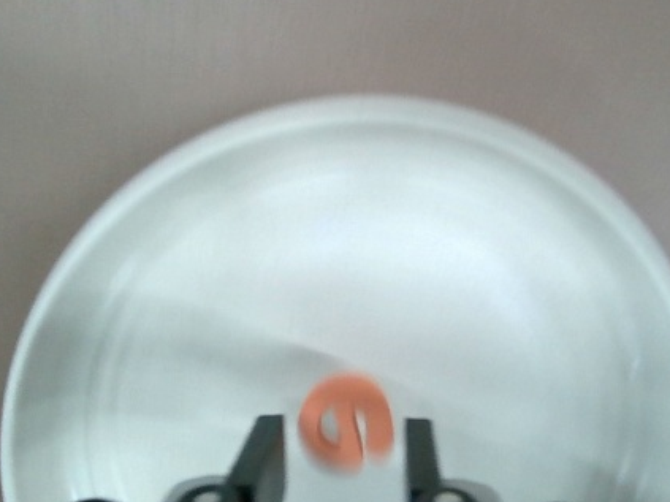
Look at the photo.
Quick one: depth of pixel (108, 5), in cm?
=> The camera is 17.9 cm from pixel (108, 5).
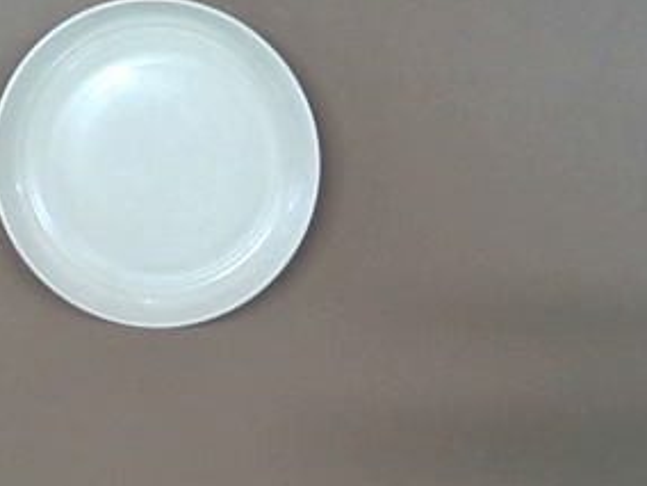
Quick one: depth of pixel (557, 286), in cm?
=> The camera is 58.8 cm from pixel (557, 286).
